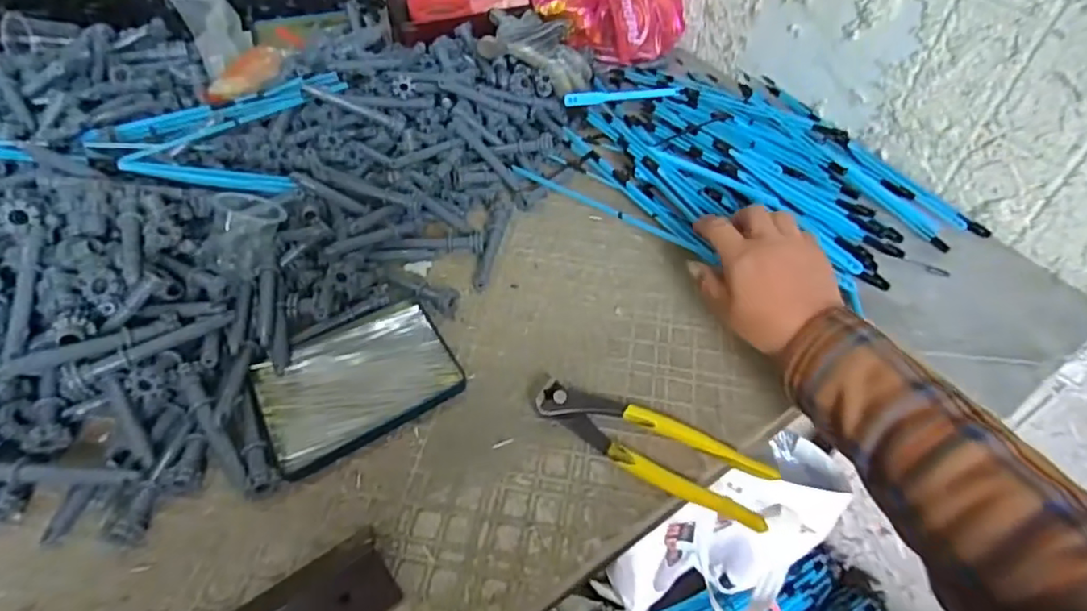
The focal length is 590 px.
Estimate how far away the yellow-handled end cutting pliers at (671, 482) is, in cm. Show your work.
Edges: (534, 405), (766, 521)
Real span across the view ≈ 17.7 cm
Span in pixels = sqrt((766 - 534)^2 + (521 - 405)^2) = 259 px
Depth = focal length * real span / span in pixels = 590 * 17.7 / 259 = 40.3 cm
